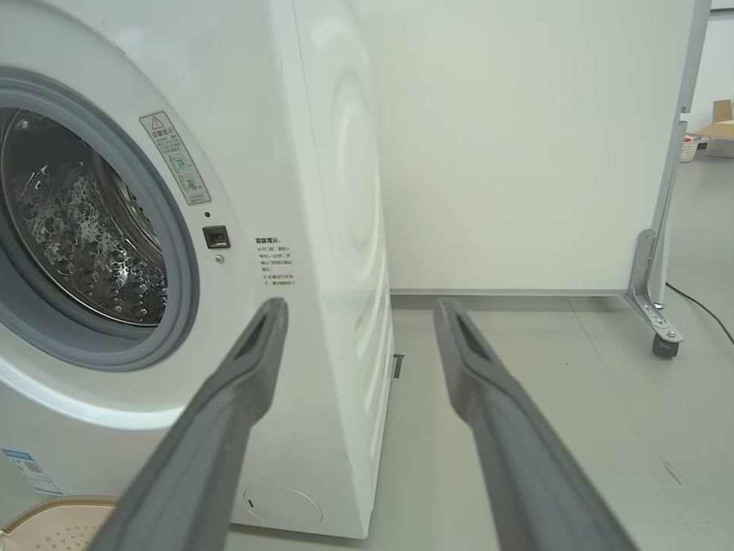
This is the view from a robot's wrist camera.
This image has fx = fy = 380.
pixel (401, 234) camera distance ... 97 cm
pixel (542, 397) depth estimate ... 76 cm
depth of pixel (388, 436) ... 70 cm
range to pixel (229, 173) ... 31 cm
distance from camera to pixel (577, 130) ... 82 cm
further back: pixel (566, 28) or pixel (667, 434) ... Pixel (566, 28)
